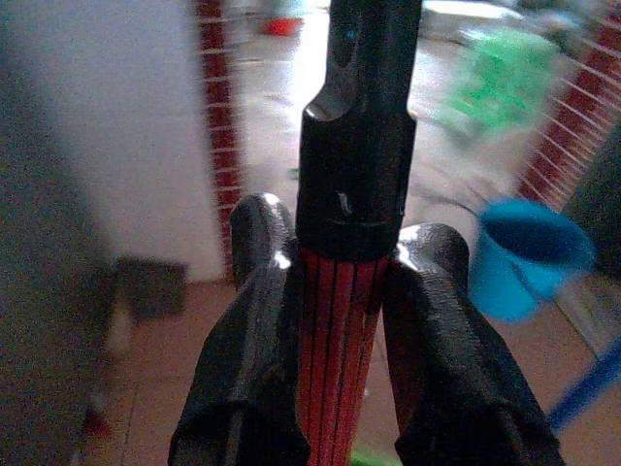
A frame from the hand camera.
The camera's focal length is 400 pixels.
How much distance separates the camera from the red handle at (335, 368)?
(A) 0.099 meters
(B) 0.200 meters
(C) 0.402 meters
A
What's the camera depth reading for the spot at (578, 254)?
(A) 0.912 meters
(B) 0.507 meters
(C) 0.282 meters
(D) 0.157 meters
A
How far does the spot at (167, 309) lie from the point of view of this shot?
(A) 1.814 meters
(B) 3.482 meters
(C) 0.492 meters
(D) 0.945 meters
D
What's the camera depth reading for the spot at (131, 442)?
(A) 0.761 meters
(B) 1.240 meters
A
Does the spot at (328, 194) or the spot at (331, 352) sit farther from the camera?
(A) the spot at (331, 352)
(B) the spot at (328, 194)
A
